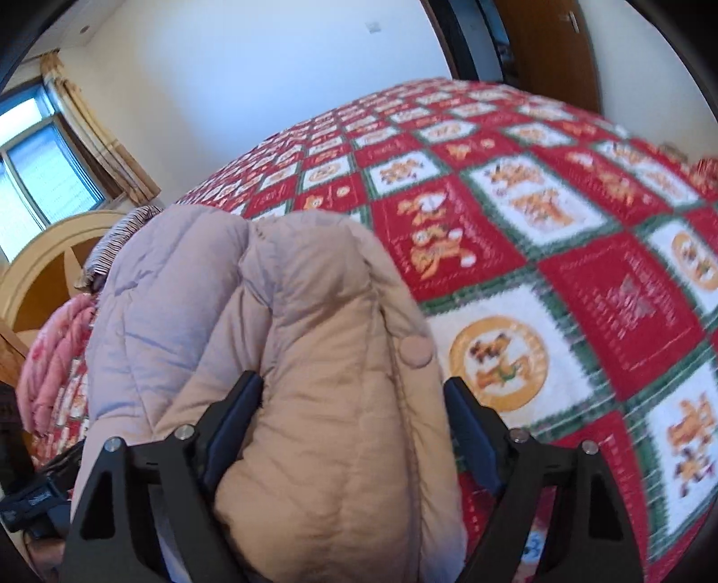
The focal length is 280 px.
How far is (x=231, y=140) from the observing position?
1.698m

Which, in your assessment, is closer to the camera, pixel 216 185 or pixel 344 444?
pixel 344 444

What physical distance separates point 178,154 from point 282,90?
0.970 m

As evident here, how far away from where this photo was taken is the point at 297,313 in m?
0.109

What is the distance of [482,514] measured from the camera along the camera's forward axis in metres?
0.079

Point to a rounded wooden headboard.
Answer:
[50, 269]

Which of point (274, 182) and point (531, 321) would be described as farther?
point (274, 182)

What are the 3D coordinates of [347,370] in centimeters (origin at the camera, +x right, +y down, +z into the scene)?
(-0.1, 2.2, 9.5)

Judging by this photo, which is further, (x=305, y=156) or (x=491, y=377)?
(x=305, y=156)

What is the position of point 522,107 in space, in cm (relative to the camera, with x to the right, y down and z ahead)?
(30.0, -34.9, 31.3)

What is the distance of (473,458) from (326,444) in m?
0.048

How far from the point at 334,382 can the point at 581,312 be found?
0.134 metres

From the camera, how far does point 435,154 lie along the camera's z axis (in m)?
0.290

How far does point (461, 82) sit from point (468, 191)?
0.723 meters

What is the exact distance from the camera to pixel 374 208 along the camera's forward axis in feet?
0.870

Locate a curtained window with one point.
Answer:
(41, 180)

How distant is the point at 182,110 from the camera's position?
140.5cm

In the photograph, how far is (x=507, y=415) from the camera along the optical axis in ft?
0.340

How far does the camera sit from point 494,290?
0.482 ft
